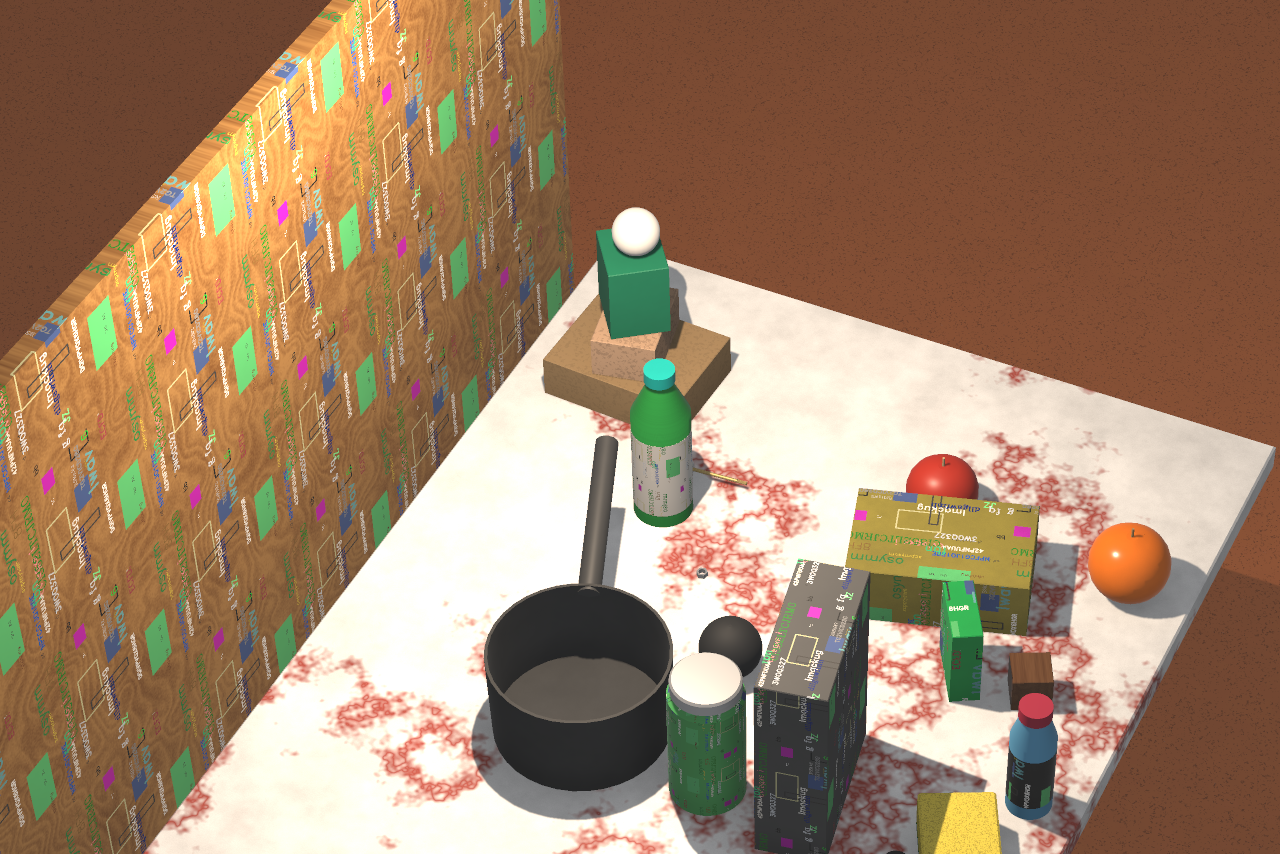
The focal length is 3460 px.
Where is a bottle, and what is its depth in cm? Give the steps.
Location: (661, 448)
Edge pixels: (631, 443), (691, 441)
Span in pixels = √((691 - 631)² + (443 - 441)²) = 60 px
Real span ≈ 5.7 cm
Depth = focal length × real span / span in pixels = 3460 × 5.7 / 60 = 328.7 cm
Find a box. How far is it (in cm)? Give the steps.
Location: (961, 640)
Edge pixels: (962, 581), (962, 700)
Span in pixels = 700 - 581 = 119 px
Real span ≈ 11.0 cm
Depth = focal length × real span / span in pixels = 3460 × 11.0 / 119 = 319.8 cm
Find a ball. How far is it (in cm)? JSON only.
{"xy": [733, 642], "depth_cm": 315.3}
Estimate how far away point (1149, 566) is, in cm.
320.2
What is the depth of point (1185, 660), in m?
4.275
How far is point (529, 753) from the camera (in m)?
3.084
